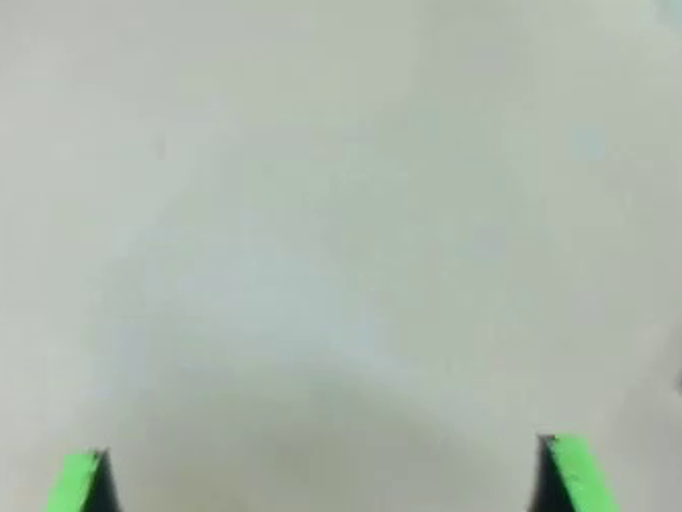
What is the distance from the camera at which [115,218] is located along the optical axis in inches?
11.13

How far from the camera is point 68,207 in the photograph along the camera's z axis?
279 mm

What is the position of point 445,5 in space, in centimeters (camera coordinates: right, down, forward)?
(4.7, -11.2, 32.1)

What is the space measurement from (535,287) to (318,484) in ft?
0.405

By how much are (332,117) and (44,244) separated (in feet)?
0.418

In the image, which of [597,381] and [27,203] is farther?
[597,381]

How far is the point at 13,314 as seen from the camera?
10.66 inches

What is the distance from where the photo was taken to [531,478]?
305 millimetres

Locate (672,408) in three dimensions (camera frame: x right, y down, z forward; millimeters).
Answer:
(156, 71, 323)

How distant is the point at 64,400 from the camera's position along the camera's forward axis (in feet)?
0.891

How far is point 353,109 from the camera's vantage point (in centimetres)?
30.6

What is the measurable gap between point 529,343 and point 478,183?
0.235 ft

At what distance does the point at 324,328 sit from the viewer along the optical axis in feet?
0.966

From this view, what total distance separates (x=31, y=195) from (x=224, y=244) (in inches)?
3.14

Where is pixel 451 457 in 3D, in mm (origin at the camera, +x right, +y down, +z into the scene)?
(46, 83, 299)

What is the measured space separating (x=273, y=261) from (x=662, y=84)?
210mm

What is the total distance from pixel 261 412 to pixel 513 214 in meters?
0.135

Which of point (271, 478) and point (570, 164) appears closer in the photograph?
point (271, 478)

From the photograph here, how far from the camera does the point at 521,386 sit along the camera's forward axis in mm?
308

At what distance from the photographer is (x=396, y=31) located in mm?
314
